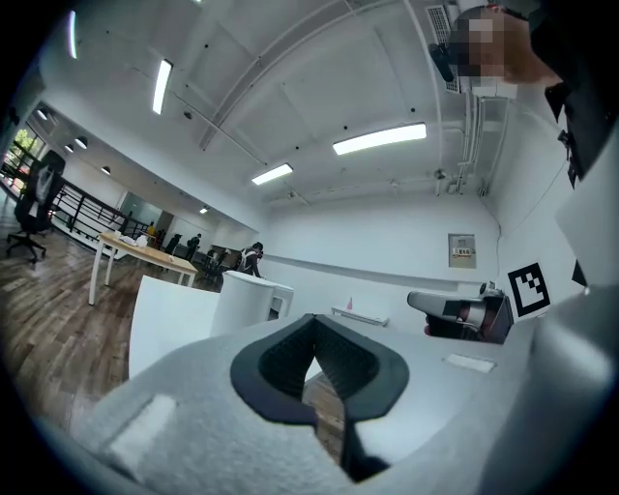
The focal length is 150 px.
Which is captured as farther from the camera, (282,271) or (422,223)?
(282,271)

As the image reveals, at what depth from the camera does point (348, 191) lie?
2.880m

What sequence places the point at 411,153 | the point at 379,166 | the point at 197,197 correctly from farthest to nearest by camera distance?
the point at 197,197 > the point at 379,166 > the point at 411,153

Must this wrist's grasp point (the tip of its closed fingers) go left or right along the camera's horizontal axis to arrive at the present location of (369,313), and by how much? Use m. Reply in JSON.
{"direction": "right", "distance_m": 0.939}

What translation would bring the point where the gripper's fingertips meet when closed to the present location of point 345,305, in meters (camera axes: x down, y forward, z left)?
(1.026, 2.295, -0.601)

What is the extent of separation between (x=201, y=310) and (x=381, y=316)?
2335 millimetres

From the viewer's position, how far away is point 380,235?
7.885 ft

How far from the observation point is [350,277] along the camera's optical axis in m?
2.522

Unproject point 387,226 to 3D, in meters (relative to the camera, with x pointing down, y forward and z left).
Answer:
(-0.296, 2.375, -1.336)

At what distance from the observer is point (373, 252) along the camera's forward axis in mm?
2381

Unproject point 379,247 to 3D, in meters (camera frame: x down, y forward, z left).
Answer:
(0.059, 2.355, -1.172)

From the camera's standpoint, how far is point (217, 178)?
3221 mm

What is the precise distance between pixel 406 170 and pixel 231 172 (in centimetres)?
412.4

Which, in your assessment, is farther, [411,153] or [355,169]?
[355,169]

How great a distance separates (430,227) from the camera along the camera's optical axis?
1932 millimetres

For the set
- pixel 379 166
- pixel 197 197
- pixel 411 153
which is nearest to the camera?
pixel 411 153

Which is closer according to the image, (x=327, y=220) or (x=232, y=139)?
(x=232, y=139)

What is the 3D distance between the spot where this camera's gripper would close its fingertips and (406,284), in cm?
240.6

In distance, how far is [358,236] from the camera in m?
2.652

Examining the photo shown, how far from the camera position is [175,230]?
4.845 metres

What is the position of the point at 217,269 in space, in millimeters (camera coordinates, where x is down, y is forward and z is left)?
(811, 4100, 2954)

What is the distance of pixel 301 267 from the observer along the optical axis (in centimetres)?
326.5

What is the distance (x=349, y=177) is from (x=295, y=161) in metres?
1.159

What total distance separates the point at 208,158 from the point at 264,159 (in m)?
1.580

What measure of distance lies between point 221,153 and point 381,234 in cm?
405.1

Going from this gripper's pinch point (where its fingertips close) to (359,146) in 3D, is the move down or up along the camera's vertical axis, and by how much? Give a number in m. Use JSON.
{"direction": "up", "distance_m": 1.251}

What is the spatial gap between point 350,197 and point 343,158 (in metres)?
0.899
